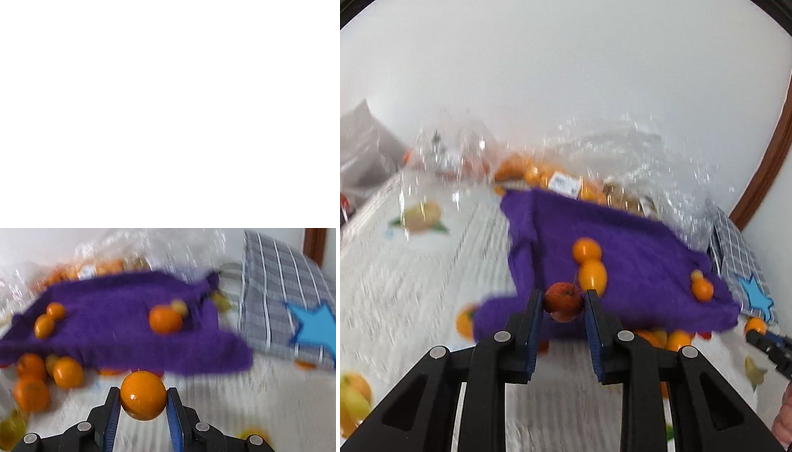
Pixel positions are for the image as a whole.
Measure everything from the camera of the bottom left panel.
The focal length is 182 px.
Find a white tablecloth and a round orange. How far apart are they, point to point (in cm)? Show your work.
White tablecloth: at (213, 411), depth ~ 14.7 cm
Round orange: at (143, 395), depth ~ 10.4 cm
Offset across the image ~ 7.0 cm
Depth offset = 14.7 - 10.4 = 4.3 cm
Total distance = sqrt(offset across the image**2 + depth offset**2) = sqrt(7.0**2 + 4.3**2) = 8.2 cm
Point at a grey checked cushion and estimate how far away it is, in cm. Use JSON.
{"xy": [269, 289], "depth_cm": 23.4}
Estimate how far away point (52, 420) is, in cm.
16.4
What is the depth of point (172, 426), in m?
0.088
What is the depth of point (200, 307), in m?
0.231
